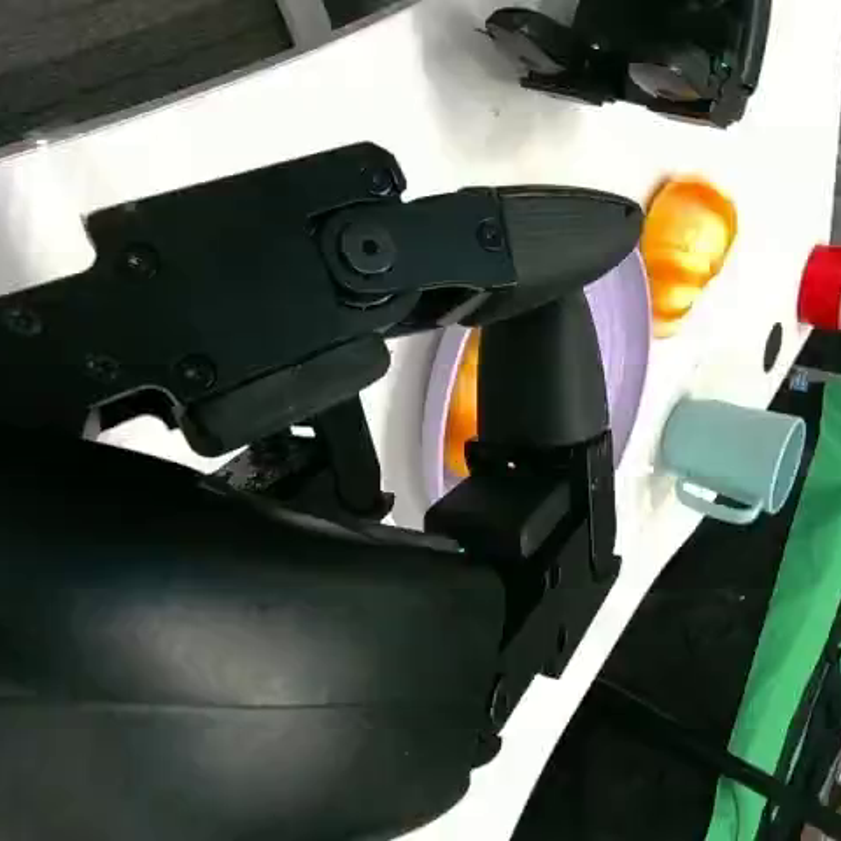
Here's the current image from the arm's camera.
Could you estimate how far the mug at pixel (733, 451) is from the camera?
0.530 m

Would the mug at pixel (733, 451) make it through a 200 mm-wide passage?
yes

